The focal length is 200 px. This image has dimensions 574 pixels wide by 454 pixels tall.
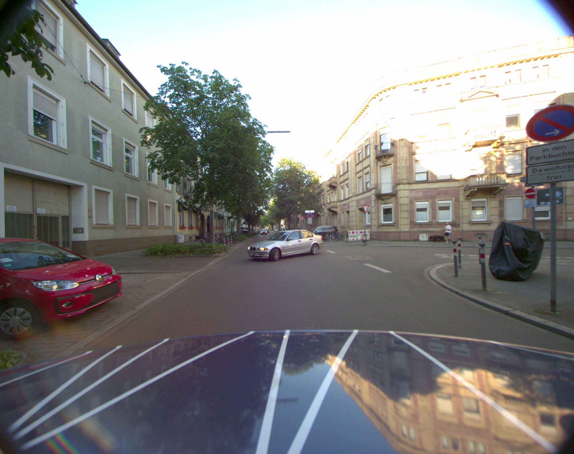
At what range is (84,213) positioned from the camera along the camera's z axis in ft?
33.8

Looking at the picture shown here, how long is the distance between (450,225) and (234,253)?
54.4 feet

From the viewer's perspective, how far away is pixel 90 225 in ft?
34.8

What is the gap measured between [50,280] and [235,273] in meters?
4.71

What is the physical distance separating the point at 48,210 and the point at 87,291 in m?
9.44

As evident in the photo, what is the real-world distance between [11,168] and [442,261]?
17593 mm

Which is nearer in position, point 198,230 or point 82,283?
point 82,283

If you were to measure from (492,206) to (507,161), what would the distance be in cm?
374

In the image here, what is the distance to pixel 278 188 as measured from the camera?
3563 centimetres

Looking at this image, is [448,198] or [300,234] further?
[448,198]

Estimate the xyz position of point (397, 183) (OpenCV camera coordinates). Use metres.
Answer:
(9.74, -4.06, 17.91)

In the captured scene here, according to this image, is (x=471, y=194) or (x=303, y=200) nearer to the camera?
(x=471, y=194)

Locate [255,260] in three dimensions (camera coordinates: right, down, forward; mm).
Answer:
(-1457, 1409, 9085)

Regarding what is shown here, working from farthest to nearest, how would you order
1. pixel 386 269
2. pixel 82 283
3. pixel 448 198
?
pixel 448 198, pixel 386 269, pixel 82 283

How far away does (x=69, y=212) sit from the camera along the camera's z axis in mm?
10096

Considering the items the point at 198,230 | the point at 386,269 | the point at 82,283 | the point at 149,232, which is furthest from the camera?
the point at 198,230

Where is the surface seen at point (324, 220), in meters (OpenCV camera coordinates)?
(6.70, -1.57, 36.55)

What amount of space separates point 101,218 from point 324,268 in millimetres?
12814

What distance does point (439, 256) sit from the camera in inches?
413

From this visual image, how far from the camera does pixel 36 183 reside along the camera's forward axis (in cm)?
871

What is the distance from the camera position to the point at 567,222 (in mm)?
14733

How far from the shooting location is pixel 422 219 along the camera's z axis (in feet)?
58.0

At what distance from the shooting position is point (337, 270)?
7521 millimetres
